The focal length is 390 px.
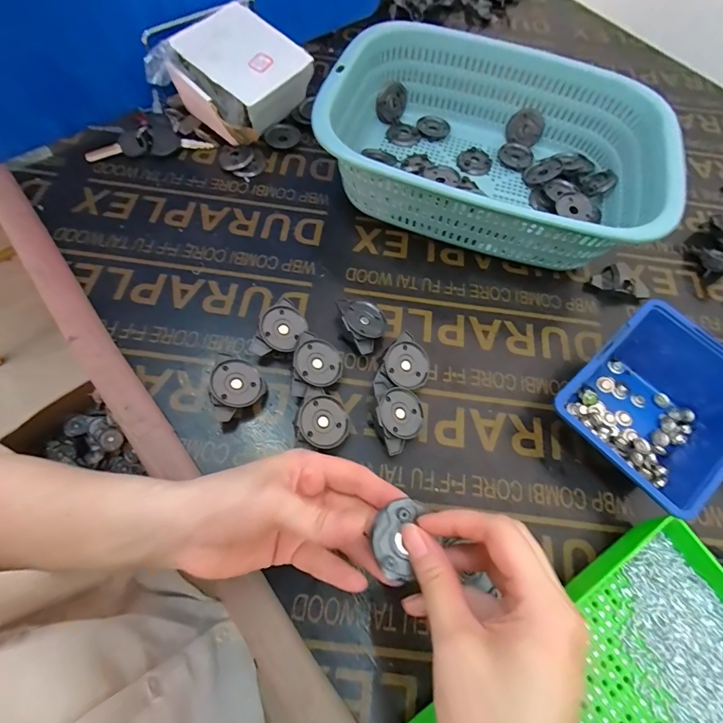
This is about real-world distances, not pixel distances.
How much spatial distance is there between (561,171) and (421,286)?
22.5 centimetres

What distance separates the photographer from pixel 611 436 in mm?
338

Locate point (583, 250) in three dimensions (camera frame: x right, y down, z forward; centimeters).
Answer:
(21.0, -10.5, 36.5)

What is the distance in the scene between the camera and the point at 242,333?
0.363 meters

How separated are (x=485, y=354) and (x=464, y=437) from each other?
88mm

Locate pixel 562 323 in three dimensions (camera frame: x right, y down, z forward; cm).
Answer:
(20.5, -3.9, 39.5)

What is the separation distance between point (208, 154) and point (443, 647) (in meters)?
0.521

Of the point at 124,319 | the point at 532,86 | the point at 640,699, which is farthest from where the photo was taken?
the point at 532,86

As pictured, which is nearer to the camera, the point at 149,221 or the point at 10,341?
the point at 149,221

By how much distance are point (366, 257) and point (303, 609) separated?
0.323 metres

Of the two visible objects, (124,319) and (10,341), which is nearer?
(124,319)

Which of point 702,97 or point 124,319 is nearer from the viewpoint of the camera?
point 124,319

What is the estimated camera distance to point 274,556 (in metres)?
0.239

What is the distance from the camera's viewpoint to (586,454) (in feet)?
1.108

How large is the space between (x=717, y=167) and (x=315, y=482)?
67.0 centimetres

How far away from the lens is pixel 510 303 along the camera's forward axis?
15.75 inches

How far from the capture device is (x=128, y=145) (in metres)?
0.446

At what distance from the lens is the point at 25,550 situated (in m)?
0.240

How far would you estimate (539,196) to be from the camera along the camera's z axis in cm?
44.3

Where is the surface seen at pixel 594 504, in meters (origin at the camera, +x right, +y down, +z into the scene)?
(0.193, 0.118, 0.320)

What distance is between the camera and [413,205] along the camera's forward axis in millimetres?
372

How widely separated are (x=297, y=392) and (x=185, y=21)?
0.446 metres

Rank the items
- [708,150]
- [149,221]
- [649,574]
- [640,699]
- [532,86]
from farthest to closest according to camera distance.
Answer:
[708,150], [532,86], [149,221], [649,574], [640,699]
